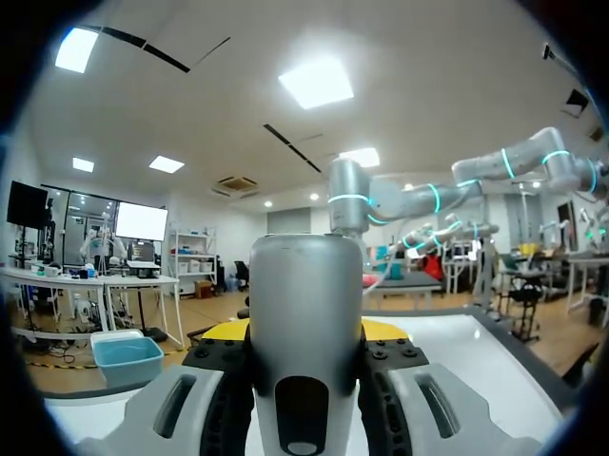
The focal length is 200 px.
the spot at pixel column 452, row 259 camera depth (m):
3.8
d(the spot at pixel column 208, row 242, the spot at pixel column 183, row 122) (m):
3.5
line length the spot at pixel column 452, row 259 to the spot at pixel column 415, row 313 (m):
4.4
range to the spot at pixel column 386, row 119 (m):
2.1
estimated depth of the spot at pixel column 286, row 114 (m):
2.1
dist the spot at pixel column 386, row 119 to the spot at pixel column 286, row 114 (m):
1.3
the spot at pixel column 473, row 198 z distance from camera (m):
0.5
